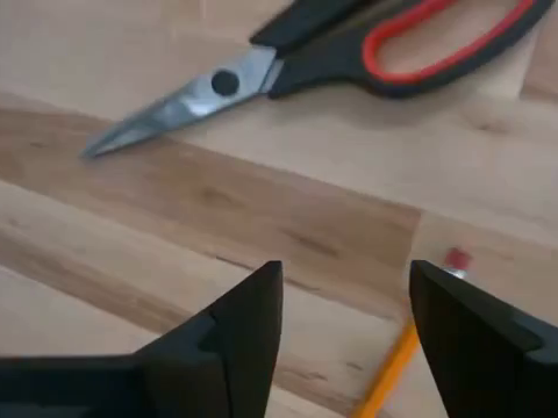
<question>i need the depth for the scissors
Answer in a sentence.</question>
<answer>That's 13cm.</answer>
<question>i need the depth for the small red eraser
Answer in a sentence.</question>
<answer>That's 13cm.</answer>
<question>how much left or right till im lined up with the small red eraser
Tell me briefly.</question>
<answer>Something like 4cm right.</answer>
